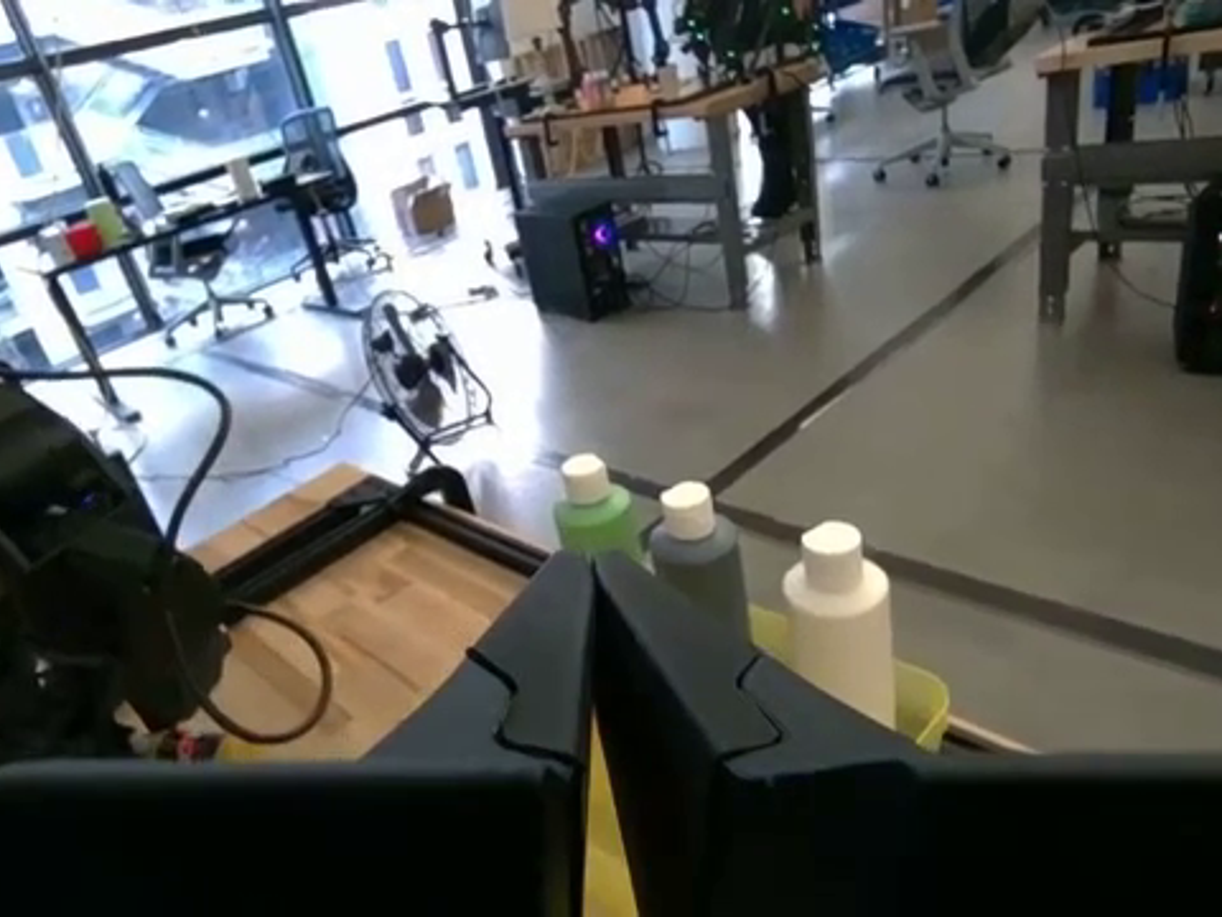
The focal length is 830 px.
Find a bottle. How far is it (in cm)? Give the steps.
Location: (838, 597)
Edges: (791, 631), (890, 622)
Apparent size = √((890 - 791)² + (631 - 622)²) = 99 px
Real size ≈ 4.6 cm
Distance from the camera = focal length · real size / apparent size = 830 · 4.6 / 99 = 38.6 cm
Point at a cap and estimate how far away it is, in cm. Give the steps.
Location: (831, 543)
Edges: (832, 523), (832, 592)
Apparent size = 592 - 523 = 69 px
Real size ≈ 3.3 cm
Distance from the camera = focal length · real size / apparent size = 830 · 3.3 / 69 = 39.7 cm
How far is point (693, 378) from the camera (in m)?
2.94
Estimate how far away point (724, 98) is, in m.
3.11
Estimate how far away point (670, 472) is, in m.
2.43
